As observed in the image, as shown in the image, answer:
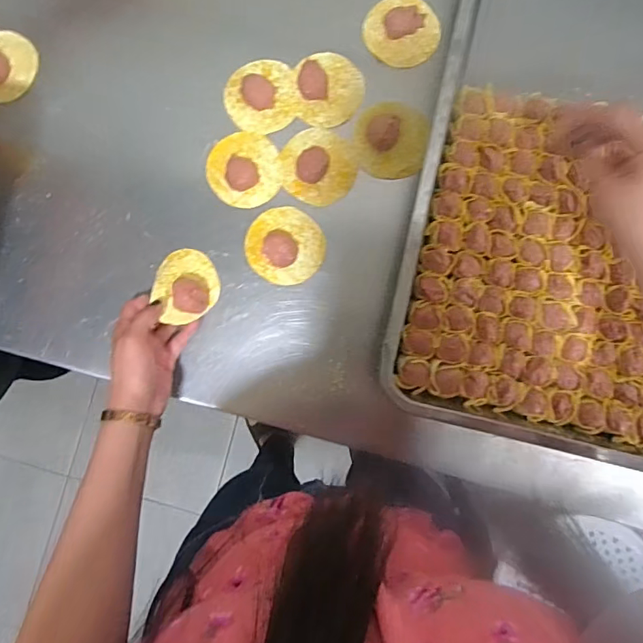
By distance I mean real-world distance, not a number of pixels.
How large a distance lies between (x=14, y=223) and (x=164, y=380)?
255 mm

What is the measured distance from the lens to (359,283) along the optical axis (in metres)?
0.513

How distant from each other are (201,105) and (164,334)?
26.4cm

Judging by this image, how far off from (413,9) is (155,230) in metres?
0.370

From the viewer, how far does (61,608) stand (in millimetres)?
345

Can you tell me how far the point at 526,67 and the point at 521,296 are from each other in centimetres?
45.9

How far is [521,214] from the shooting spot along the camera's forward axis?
18.82 inches

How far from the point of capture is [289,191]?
0.509 m

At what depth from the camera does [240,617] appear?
0.742 feet

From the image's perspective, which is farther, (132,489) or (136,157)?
(136,157)

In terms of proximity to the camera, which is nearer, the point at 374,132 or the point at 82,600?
the point at 82,600

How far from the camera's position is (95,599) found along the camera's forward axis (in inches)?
14.32

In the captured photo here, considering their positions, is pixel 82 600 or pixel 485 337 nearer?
pixel 82 600

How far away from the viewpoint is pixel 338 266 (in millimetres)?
511

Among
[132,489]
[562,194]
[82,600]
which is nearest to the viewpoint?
[82,600]

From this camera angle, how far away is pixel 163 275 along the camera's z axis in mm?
494

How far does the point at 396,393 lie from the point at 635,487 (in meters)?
0.255

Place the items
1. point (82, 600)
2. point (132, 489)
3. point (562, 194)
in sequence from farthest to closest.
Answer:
point (562, 194) → point (132, 489) → point (82, 600)

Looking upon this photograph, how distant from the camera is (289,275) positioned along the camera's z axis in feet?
1.675

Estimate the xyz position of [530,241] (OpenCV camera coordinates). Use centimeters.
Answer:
(20.9, -8.3, 47.9)

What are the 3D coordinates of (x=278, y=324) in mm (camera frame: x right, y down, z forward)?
(-46, 0, 514)

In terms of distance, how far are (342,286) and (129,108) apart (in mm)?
308

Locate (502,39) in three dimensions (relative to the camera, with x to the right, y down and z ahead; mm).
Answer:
(286, -447, 721)
